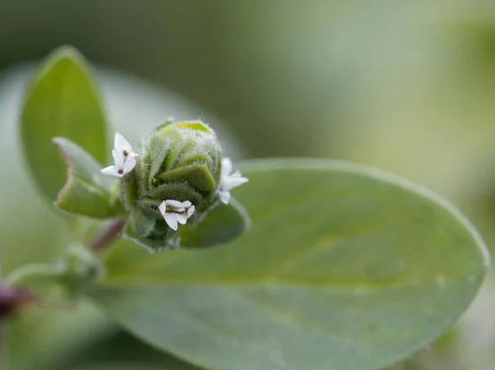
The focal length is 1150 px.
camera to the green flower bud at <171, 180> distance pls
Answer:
Roughly 12.8 cm.
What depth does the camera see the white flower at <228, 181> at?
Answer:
Roughly 13.3 cm.
